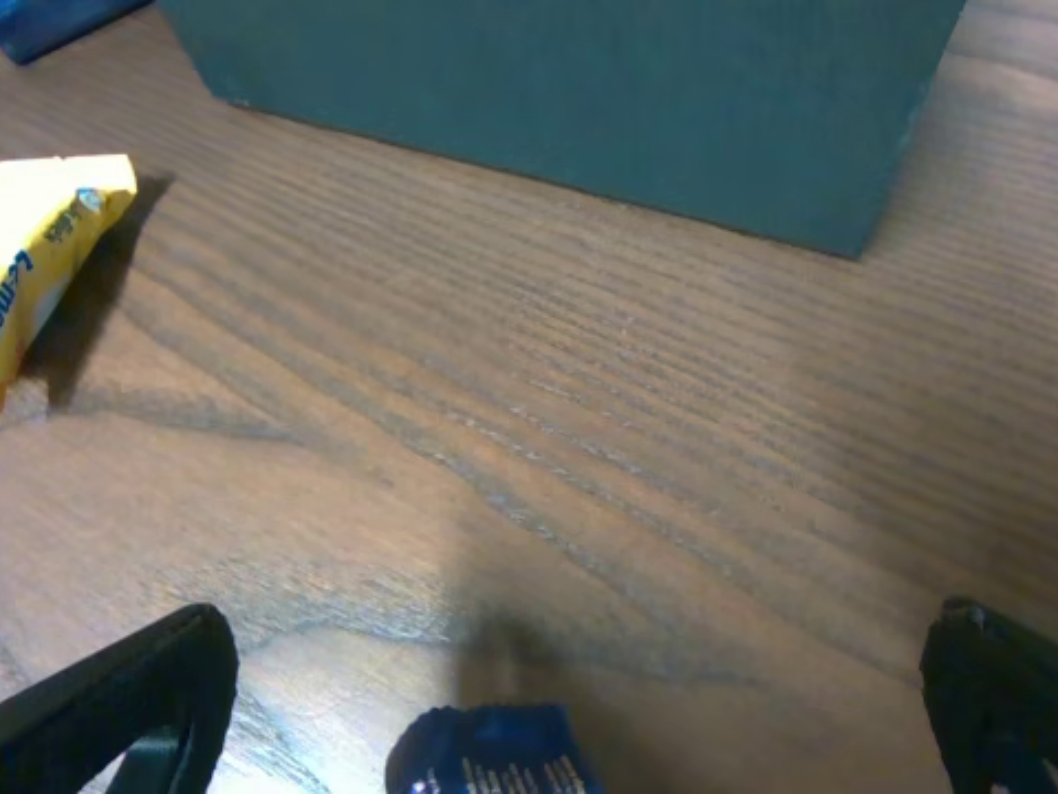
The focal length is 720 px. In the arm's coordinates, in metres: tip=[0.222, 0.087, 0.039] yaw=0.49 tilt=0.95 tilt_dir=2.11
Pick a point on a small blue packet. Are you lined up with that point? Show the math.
Small blue packet: at (494, 748)
Spot straight below the gripper: (590, 702)
Error right in the picture ~ -0.015 m
Error up in the picture ~ -0.009 m
Picture right, in the arm's axes = (cos(yaw), sin(yaw)) = (cos(0.49), sin(0.49)) = (0.882, 0.471)
Picture up, in the arm's axes = (-sin(yaw), cos(yaw)) = (-0.471, 0.882)
Move = error right * picture right + error up * picture up = -0.015 * (0.882, 0.471) + (-0.009) * (-0.471, 0.882) = (-0.009, -0.015) m
Target = tip + move = (0.222, 0.087) + (-0.009, -0.015) = (0.213, 0.072) m
Length of the move = sqrt((-0.009)**2 + (-0.015)**2) = 0.017 m
Lined up (within 0.02 m)? 0.017 < 0.02, so yes
